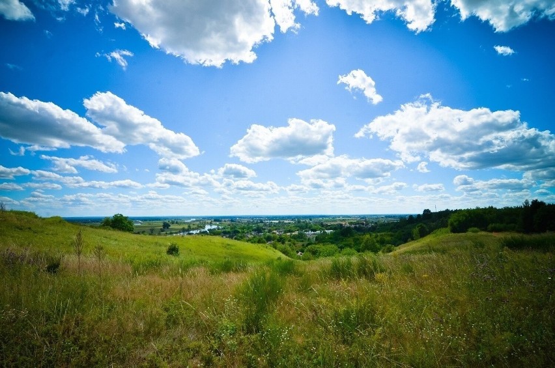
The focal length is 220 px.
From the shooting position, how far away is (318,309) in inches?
180

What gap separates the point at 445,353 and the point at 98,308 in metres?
5.81

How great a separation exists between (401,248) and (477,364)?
7544 centimetres

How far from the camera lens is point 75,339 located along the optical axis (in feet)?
11.1

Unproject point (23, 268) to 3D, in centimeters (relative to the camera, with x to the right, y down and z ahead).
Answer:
(-689, 228, 600)

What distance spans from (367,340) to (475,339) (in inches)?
64.5

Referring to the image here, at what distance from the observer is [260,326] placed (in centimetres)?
400

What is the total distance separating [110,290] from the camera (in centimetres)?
517

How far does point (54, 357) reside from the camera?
9.80 ft

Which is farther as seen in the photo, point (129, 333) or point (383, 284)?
point (383, 284)

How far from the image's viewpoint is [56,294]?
430 cm

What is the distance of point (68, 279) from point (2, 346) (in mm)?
2773

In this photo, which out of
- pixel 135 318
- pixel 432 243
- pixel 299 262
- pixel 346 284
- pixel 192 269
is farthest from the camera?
pixel 432 243

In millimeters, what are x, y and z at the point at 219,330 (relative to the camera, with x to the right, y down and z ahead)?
(-999, 2512, 3789)

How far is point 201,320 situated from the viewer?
13.9ft

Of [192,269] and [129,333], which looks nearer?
[129,333]

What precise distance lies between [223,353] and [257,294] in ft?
5.36

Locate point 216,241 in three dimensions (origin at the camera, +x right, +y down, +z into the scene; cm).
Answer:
(-1555, 1480, 5644)

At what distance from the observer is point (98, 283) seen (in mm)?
5336

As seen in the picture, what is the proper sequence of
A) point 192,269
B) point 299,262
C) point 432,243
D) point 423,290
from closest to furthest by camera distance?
1. point 423,290
2. point 192,269
3. point 299,262
4. point 432,243

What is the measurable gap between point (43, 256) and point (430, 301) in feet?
38.1

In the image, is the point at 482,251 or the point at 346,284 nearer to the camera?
the point at 346,284

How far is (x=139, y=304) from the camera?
15.1 ft
